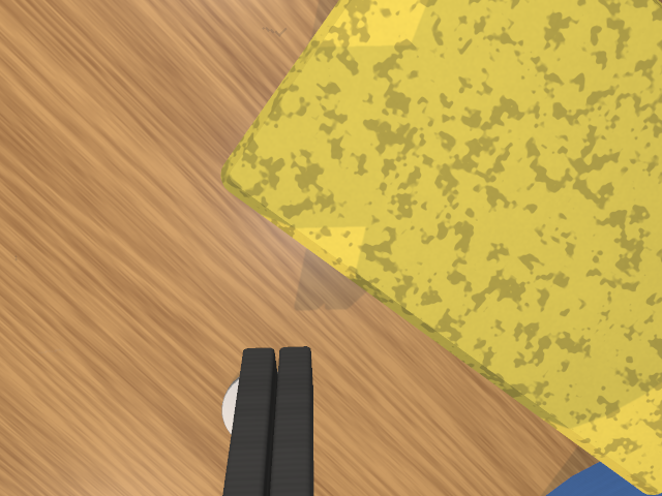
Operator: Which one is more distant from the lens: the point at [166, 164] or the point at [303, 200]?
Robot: the point at [166, 164]
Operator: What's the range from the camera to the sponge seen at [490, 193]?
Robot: 85 millimetres
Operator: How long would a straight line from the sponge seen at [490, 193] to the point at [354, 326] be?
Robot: 49 millimetres
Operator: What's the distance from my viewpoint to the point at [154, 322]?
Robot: 117 millimetres
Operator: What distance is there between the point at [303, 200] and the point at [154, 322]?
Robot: 56 millimetres
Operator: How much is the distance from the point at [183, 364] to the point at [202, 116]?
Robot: 60 millimetres
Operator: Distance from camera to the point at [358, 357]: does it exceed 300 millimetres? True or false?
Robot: false
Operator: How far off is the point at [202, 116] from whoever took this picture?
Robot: 109 millimetres
